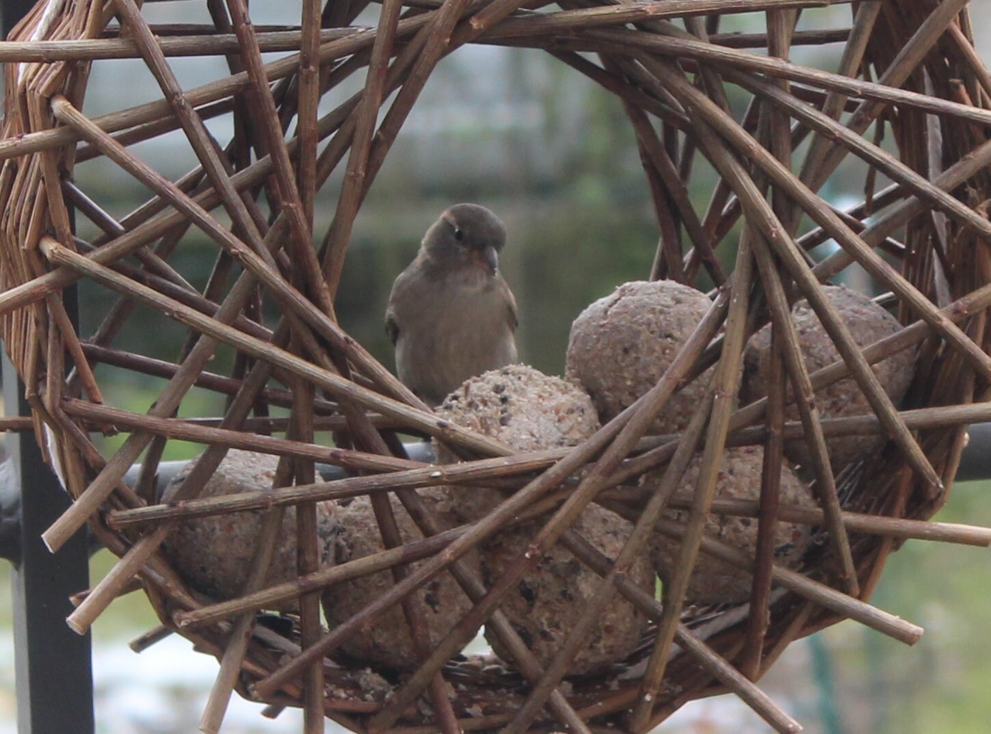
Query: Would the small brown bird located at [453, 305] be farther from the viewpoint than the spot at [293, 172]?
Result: yep
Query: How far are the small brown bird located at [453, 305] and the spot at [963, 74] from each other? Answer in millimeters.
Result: 320 mm
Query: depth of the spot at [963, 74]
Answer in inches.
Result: 22.1 in
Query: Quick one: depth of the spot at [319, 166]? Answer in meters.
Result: 0.536 m
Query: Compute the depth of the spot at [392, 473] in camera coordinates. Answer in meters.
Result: 0.526 m
